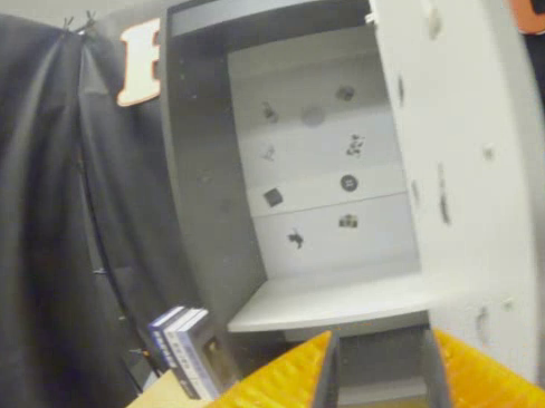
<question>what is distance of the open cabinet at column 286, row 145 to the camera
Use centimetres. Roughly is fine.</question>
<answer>81</answer>
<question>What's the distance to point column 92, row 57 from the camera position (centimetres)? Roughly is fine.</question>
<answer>113</answer>
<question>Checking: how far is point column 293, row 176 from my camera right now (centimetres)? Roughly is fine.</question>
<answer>81</answer>
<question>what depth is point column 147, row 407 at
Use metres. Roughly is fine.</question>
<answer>0.82</answer>
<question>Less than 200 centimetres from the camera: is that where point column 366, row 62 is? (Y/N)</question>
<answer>Y</answer>
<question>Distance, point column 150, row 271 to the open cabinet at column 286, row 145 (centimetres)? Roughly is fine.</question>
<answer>66</answer>
